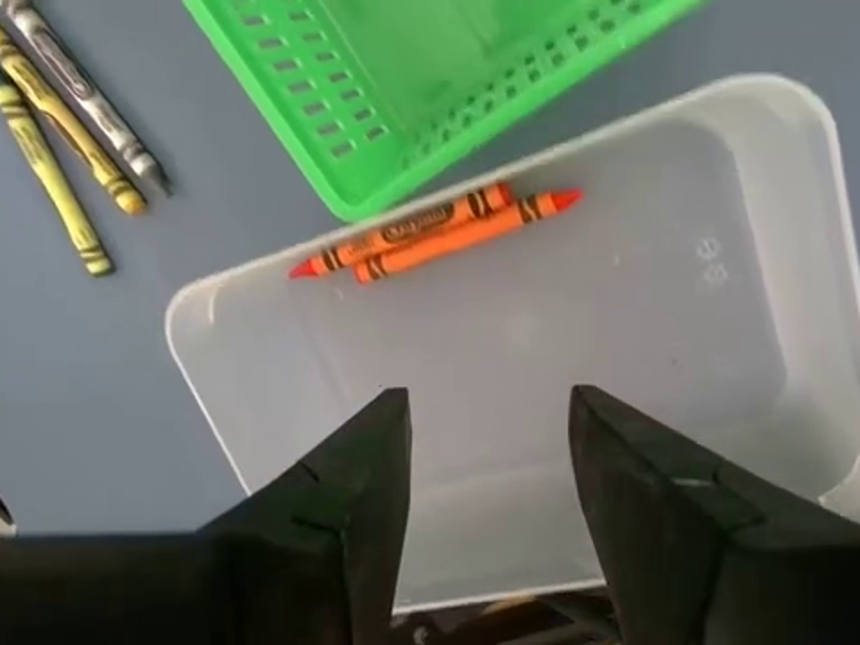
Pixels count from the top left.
> In the camera image, with column numbers increasing leftward, does the yellow-green crayon at pixel <22, 126> have a larger or smaller column number than the gripper?
larger
> Suppose a robot must pull the yellow-green crayon at pixel <22, 126>, not push it, so it ends up further off-centre in the image. Which side of the yellow-green crayon at pixel <22, 126> should the gripper hold, left or right?
left
